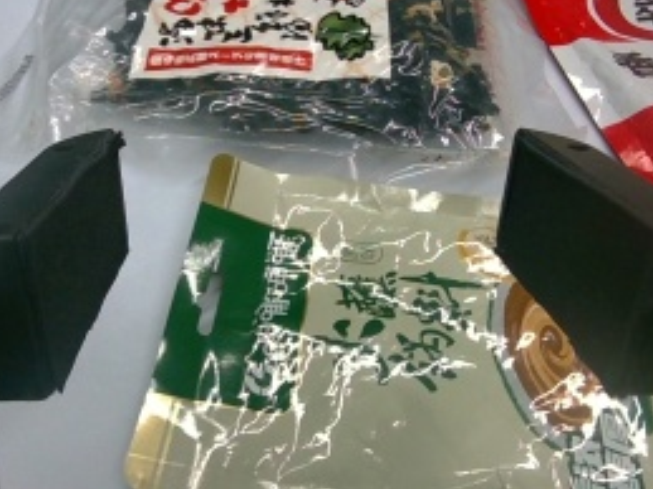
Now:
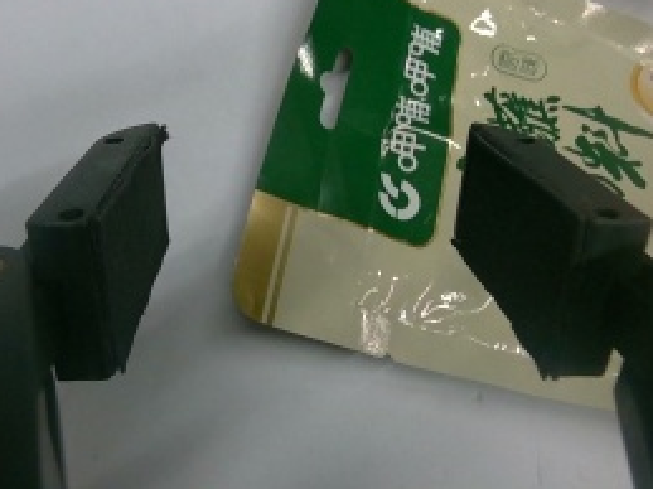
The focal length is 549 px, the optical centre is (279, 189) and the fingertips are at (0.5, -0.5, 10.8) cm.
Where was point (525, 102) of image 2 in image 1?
[369, 281]
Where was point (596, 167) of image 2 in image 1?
[430, 323]
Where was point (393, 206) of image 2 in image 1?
[258, 386]
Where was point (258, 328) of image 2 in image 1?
out of view
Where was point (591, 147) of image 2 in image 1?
[427, 306]
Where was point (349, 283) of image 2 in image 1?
[221, 454]
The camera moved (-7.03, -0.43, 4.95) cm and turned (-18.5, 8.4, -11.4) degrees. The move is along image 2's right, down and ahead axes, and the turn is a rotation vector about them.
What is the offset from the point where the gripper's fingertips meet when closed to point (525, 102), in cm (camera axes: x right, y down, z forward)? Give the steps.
Match in image 1: (369, 281)
Lens distortion: small
Corrected for the turn = (369, 281) rotated by (18.5, -8.4, 11.4) degrees = (285, 111)
Shift in x = 285 − 525 = -240 px
Pixels from centre = 285 − 279 = 6 px
Depth = (focal length × move right − pixels from centre × move ahead) ÷ shift = (549 × (-7.03) − 6 × 4.95) ÷ (-240) = (-3859.47 − 29.7) ÷ (-240) = -3889.17 ÷ (-240) = 16.2 cm
Right of the camera = (x − centre x) × depth ÷ focal length = (525 − 279) × 16.2 ÷ 549 = 7.3 cm
Down from the camera = (y − centre y) × depth ÷ focal length = (102 − 189) × 16.2 ÷ 549 = -2.6 cm
From the fingertips = (right, down, depth) − fingertips = (7.3, -2.6, 16.2) − (0.5, -0.5, 10.8) = (6.8, -2.1, 5.4) cm
Is that point where the fingertips would close? no
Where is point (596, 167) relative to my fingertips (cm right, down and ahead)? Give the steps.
Match in image 1: (430, 323)
Lens distortion: small
Corrected for the turn = (430, 323) rotated by (18.5, -8.4, 11.4) degrees = (332, 161)
Shift in x = 332 − 596 = -264 px
Pixels from centre = 332 − 279 = 53 px
Depth = (focal length × move right − pixels from centre × move ahead) ÷ shift = (549 × (-7.03) − 53 × 4.95) ÷ (-264) = (-3859.47 − 262.35) ÷ (-264) = -4121.82 ÷ (-264) = 15.6 cm
Right of the camera = (x − centre x) × depth ÷ focal length = (596 − 279) × 15.6 ÷ 549 = 9.0 cm
Down from the camera = (y − centre y) × depth ÷ focal length = (167 − 189) × 15.6 ÷ 549 = -0.6 cm
From the fingertips = (right, down, depth) − fingertips = (9.0, -0.6, 15.6) − (0.5, -0.5, 10.8) = (8.5, -0.1, 4.8) cm
Is that point where the fingertips would close? no
